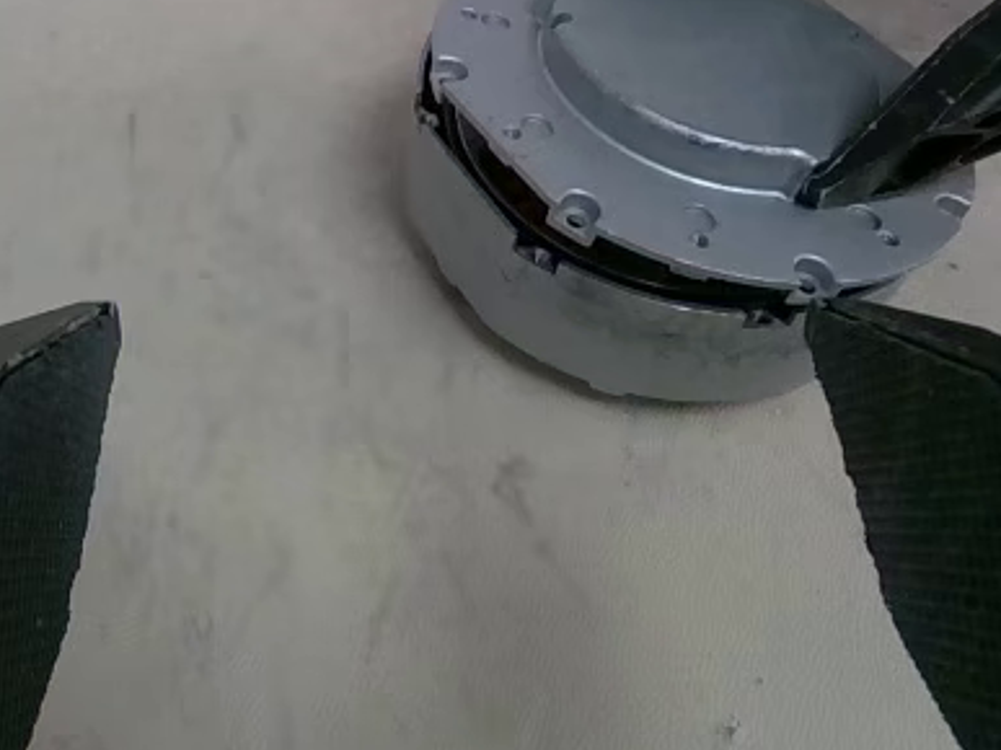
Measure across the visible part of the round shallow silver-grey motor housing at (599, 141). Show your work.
Actual span ≈ 7.8 cm
Edge pixels: (429, 56), (889, 286)
Span in the image = √((889 − 429)² + (286 − 56)²) = 514 px
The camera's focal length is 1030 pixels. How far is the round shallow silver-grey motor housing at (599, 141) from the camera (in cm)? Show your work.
Distance = focal length × actual span ÷ span in the image = 1030 × 7.8 ÷ 514 = 15.6 cm
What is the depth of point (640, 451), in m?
0.160
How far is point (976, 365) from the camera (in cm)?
7.6
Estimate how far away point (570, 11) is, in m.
0.171
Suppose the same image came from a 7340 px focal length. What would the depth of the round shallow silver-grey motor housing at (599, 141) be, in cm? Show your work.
Distance = focal length × actual span ÷ span in the image = 7340 × 7.8 ÷ 514 = 111.4 cm
